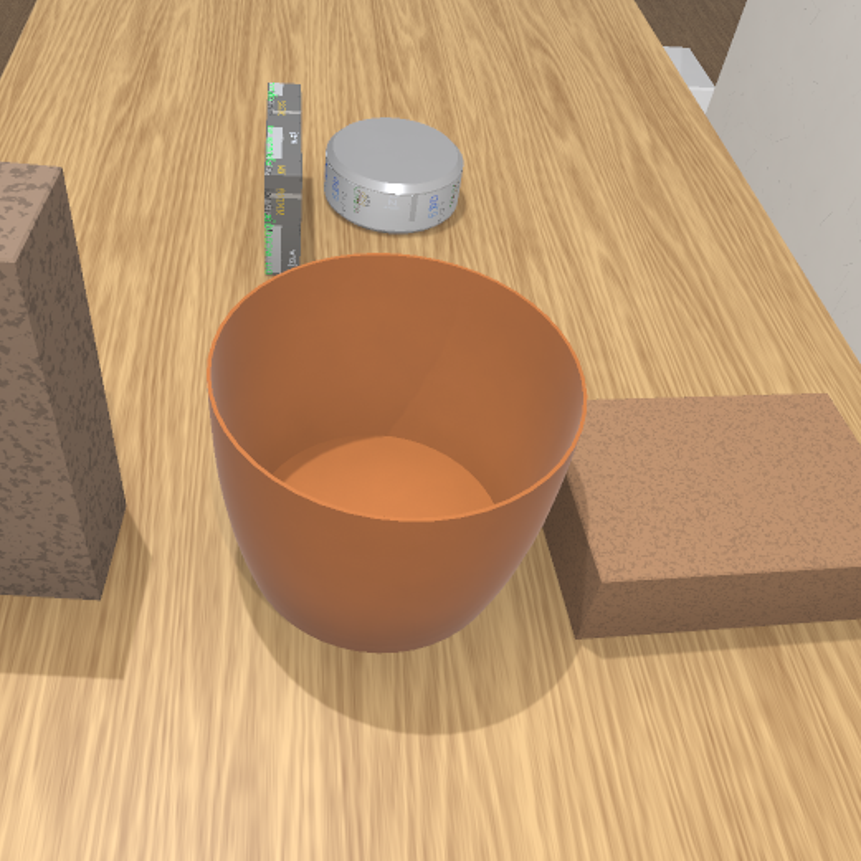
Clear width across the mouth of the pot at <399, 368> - 132 millimeters
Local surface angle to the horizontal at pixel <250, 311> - 89 degrees
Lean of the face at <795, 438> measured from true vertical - 90 degrees
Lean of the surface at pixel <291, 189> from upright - 0 degrees
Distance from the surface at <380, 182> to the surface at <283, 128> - 65 millimeters
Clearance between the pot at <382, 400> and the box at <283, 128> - 115 millimeters
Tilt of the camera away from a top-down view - 43 degrees
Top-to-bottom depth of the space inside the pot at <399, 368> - 98 millimeters
